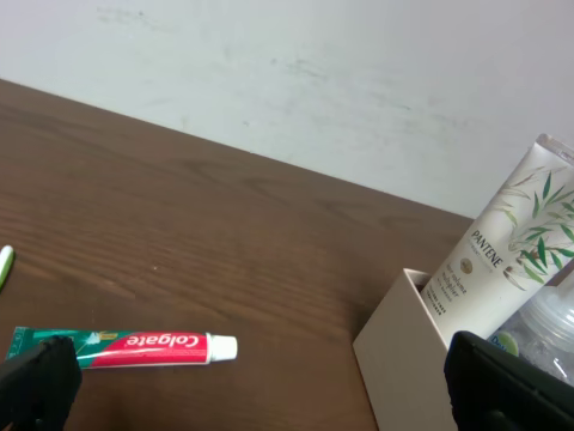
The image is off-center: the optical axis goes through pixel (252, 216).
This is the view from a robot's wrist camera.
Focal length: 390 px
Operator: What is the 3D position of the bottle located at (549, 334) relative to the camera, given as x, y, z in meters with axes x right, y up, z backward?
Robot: 0.183, -0.072, -0.237
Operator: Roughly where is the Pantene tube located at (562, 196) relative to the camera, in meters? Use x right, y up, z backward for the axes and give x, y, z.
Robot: 0.166, 0.011, -0.205
